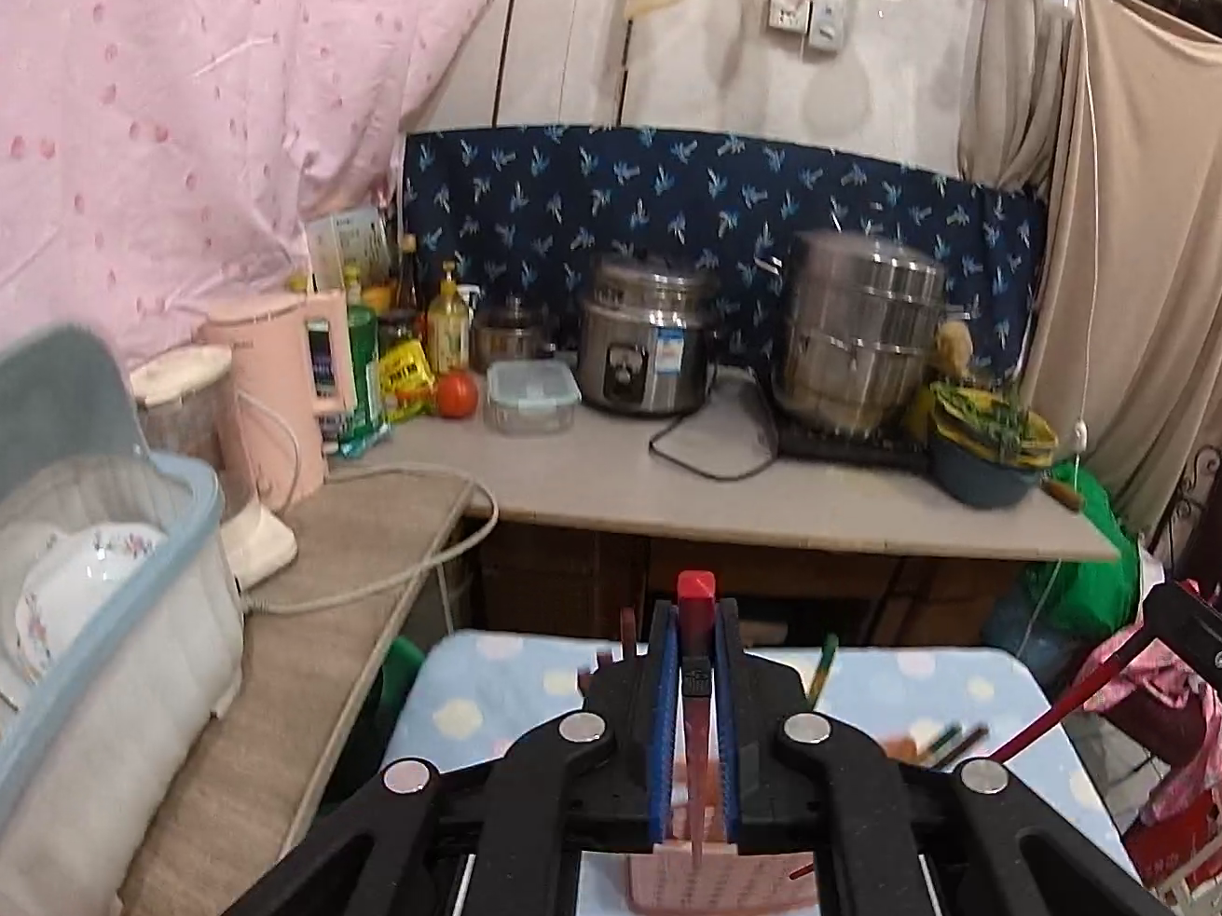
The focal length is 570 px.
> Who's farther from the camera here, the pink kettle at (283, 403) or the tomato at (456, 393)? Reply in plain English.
Out of the pink kettle at (283, 403) and the tomato at (456, 393), the one further from the camera is the tomato.
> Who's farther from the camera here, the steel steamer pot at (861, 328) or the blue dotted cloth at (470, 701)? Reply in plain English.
Out of the steel steamer pot at (861, 328) and the blue dotted cloth at (470, 701), the one further from the camera is the steel steamer pot.
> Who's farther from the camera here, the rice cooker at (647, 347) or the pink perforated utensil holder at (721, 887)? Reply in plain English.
Out of the rice cooker at (647, 347) and the pink perforated utensil holder at (721, 887), the one further from the camera is the rice cooker.
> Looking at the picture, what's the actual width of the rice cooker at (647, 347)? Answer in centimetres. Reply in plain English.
The width of the rice cooker at (647, 347) is 23.1 centimetres.
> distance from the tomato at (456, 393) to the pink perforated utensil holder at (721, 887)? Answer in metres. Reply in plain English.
The straight-line distance between the tomato at (456, 393) and the pink perforated utensil holder at (721, 887) is 0.832 metres.
